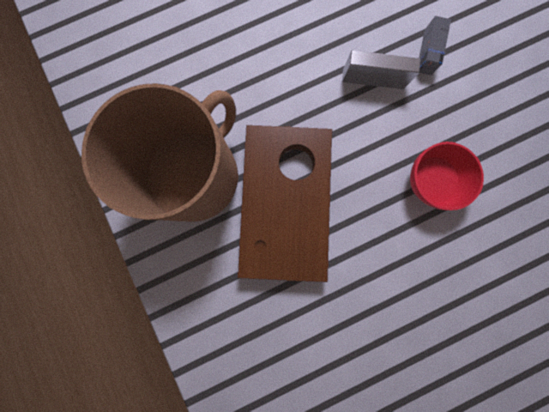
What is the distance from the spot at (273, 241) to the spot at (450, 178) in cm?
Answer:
19 centimeters
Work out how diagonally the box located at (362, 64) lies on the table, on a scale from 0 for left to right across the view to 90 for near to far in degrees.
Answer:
7°
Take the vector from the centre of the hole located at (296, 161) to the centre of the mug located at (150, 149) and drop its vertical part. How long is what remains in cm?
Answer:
11 centimeters
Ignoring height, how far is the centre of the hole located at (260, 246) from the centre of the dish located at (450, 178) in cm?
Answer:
19 centimeters
